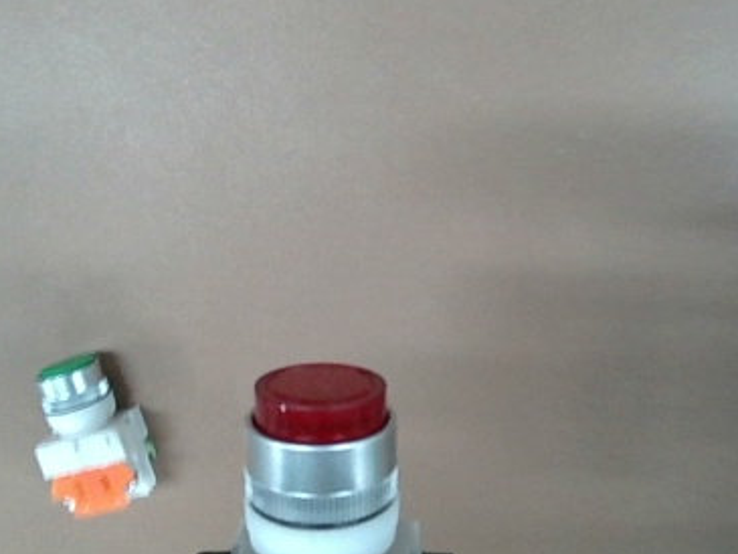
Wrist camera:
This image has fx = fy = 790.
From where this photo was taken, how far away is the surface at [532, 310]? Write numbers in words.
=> Thirty-two centimetres
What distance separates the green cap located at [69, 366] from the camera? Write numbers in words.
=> Thirty-two centimetres
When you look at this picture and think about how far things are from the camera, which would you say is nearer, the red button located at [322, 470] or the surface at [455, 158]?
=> The red button located at [322, 470]
